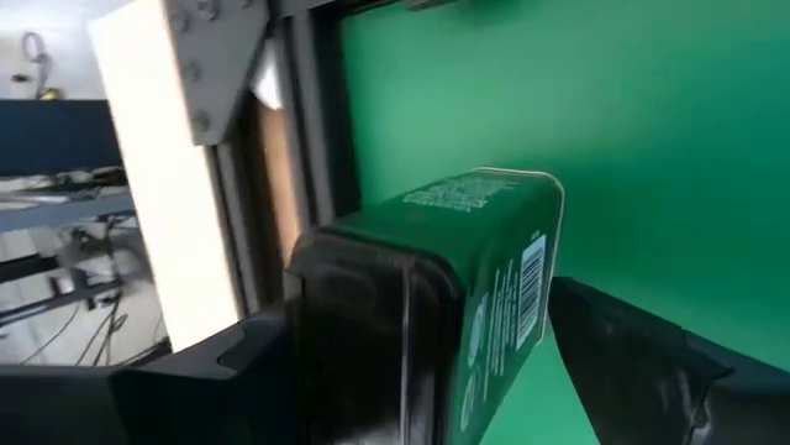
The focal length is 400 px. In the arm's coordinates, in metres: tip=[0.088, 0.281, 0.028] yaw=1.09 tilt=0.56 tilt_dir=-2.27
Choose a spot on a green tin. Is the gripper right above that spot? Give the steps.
Green tin: pixel (475, 291)
Spot straight below the gripper: (435, 297)
Gap right in the picture ≈ 0.023 m
Gap up in the picture ≈ 0.018 m
Picture right, in the arm's axes = (cos(yaw), sin(yaw)) = (cos(1.09), sin(1.09)) = (0.462, 0.887)
Picture up, in the arm's axes = (-sin(yaw), cos(yaw)) = (-0.887, 0.462)
Move = gap right × picture right + gap up × picture up = 0.023 × (0.462, 0.887) + 0.018 × (-0.887, 0.462) = (-0.005, 0.029) m
New position = tip + move = (0.088, 0.281) + (-0.005, 0.029) = (0.083, 0.310) m
Length of the move = √((-0.005)² + 0.029²) = 0.029 m
Lined up (within 0.02 m)? 0.029 ≥ 0.02, so no
